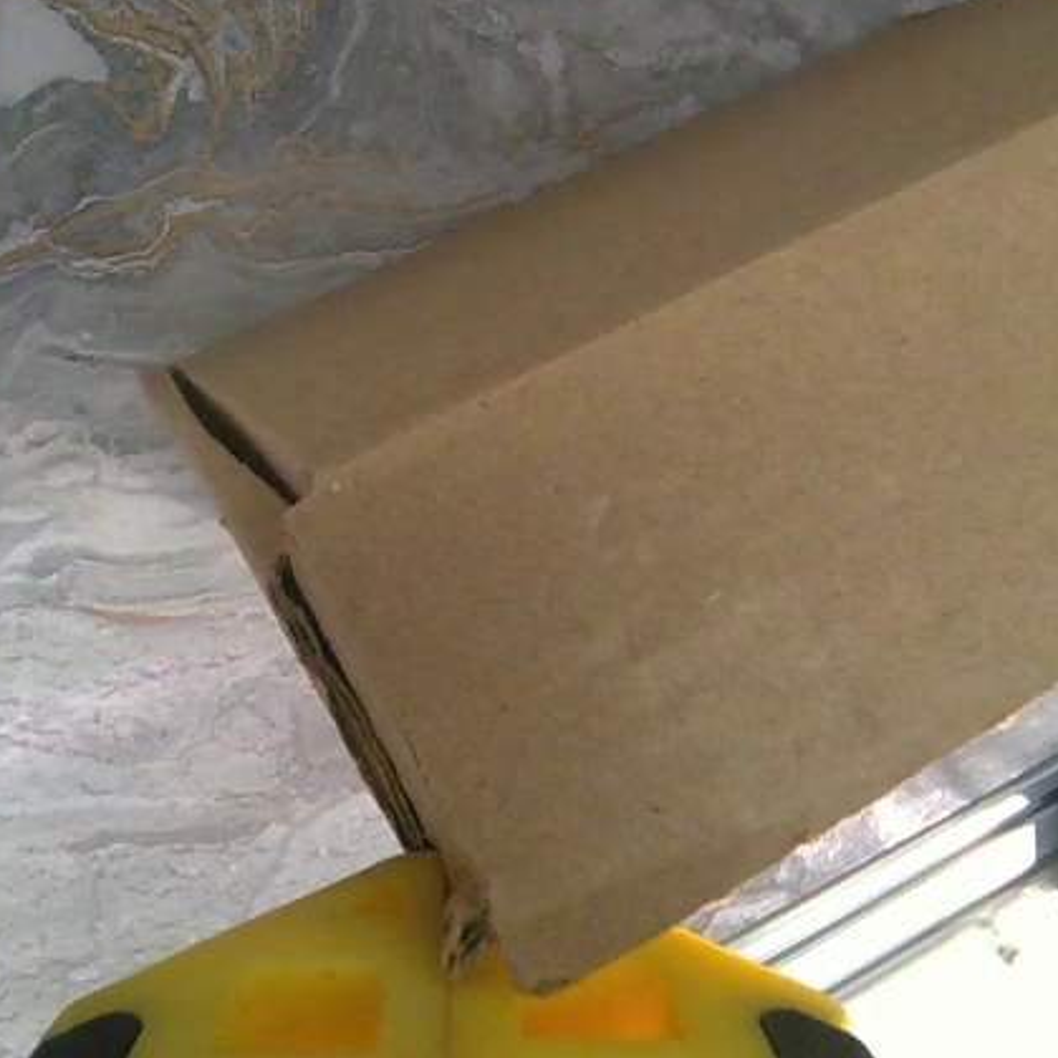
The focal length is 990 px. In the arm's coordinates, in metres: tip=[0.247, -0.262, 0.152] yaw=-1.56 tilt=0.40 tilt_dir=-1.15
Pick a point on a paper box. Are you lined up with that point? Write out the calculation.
Paper box: pixel (746, 536)
Going straight down, the gripper lands at: (212, 530)
Gap right in the picture ≈ 0.026 m
Gap up in the picture ≈ 0.036 m
Picture right, in the arm's axes = (cos(yaw), sin(yaw)) = (cos(-1.56), sin(-1.56)) = (0.011, -1.000)
Picture up, in the arm's axes = (-sin(yaw), cos(yaw)) = (1.000, 0.011)
Move = gap right * picture right + gap up * picture up = 0.026 * (0.011, -1.000) + 0.036 * (1.000, 0.011) = (0.036, -0.026) m
Target = tip + move = (0.247, -0.262) + (0.036, -0.026) = (0.283, -0.288) m
Distance to move = sqrt(0.036^2 + (-0.026)^2) = 0.044 m
Lined up (within 0.02 m)? 0.044 >= 0.02, so no
